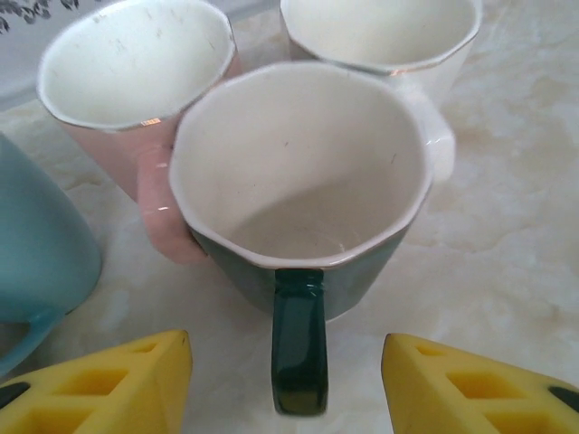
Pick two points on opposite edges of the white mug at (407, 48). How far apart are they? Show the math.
Actual size ~ 6.8 cm
Edge pixels: (303, 48), (469, 48)
Size in the image = 469 - 303 = 166 px
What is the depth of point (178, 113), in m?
0.124
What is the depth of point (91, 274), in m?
0.206
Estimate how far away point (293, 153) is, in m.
0.148
